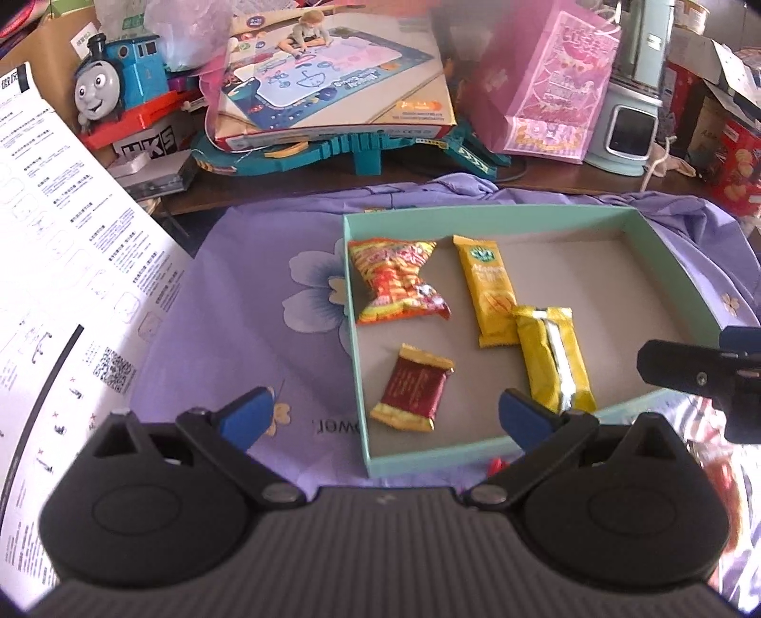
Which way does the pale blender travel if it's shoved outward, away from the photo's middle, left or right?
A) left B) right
B
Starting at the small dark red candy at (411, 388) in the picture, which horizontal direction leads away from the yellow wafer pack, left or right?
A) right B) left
B
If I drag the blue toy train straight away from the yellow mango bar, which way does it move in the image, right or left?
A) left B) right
A
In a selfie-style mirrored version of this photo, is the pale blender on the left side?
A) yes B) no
A
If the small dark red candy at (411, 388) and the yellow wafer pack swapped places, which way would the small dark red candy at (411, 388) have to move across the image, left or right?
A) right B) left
A
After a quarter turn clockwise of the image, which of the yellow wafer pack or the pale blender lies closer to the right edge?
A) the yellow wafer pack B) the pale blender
B
